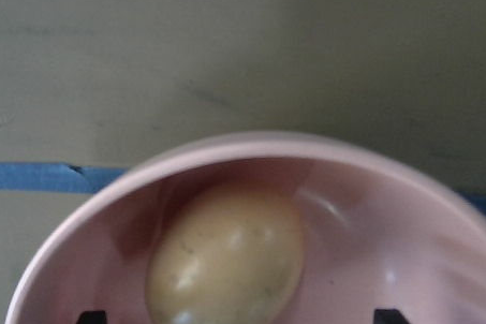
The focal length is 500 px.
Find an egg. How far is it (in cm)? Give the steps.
Location: (225, 263)
Edge pixels: (161, 236), (289, 299)
Span in the image = √((289 - 161)² + (299 - 236)²) = 143 px
Real span ≈ 4.2 cm
Distance = focal length · real span / span in the image = 500 · 4.2 / 143 = 14.7 cm
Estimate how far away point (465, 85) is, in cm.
15.3
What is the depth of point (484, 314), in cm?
13.3
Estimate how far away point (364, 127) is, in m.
0.16
